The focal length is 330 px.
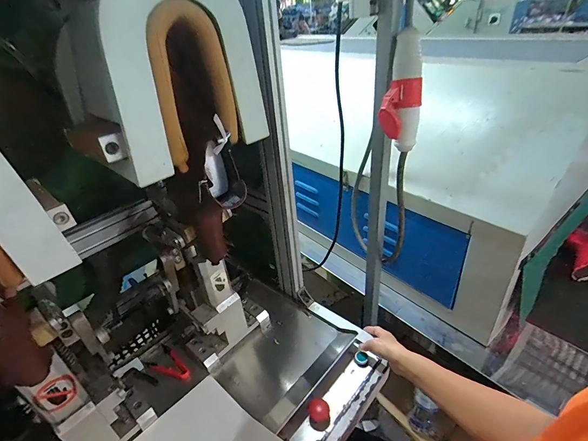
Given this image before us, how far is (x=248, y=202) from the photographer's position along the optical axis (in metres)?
0.751

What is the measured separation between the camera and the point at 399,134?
58.3cm

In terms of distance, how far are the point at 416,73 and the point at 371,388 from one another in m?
0.578

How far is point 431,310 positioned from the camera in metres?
0.903

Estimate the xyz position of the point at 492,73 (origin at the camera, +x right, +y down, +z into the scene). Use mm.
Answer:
(481, -358, 792)

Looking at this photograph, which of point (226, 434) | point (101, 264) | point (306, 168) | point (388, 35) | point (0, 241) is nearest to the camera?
point (0, 241)

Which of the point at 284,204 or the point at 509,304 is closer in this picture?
the point at 284,204

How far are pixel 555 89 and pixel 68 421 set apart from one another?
3.881 ft

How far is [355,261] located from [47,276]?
900mm

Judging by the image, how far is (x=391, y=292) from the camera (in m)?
1.005

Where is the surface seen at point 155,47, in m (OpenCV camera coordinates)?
(-0.144, -0.179, 0.338)

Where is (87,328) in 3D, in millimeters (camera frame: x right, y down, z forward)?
(-324, 169, 510)

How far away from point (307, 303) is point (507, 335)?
1.798ft

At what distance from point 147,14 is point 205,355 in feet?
2.029

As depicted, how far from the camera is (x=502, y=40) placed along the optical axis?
1085mm

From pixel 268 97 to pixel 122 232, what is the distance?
1.470ft

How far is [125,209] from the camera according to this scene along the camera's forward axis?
705mm

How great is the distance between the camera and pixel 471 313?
2.707ft

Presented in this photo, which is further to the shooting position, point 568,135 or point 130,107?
point 568,135

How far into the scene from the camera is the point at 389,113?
1.856 feet

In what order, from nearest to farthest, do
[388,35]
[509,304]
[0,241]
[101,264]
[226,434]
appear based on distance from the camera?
[0,241] → [388,35] → [226,434] → [509,304] → [101,264]

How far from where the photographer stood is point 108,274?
0.865 m

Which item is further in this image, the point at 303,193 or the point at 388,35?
the point at 303,193
